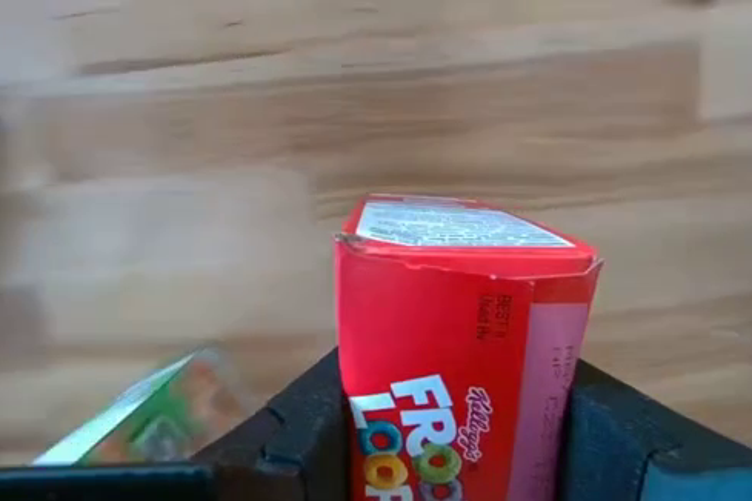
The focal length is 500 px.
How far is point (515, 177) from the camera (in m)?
0.224
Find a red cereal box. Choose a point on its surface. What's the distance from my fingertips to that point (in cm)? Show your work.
Where the fingertips would meet: at (448, 362), depth ≈ 10.9 cm
Red cereal box: at (460, 361), depth ≈ 7.4 cm
Ahead = object depth - fingertip depth = 7.4 - 10.9 = -3.5 cm
Right of the fingertips ≈ -0.2 cm
Down from the fingertips ≈ -0.6 cm
Straight-line distance = √(ahead² + right² + down²) = √((-3.5)² + (-0.2)² + (-0.6)²) = 3.6 cm
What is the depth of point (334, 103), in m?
0.220
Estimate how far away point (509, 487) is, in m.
0.080
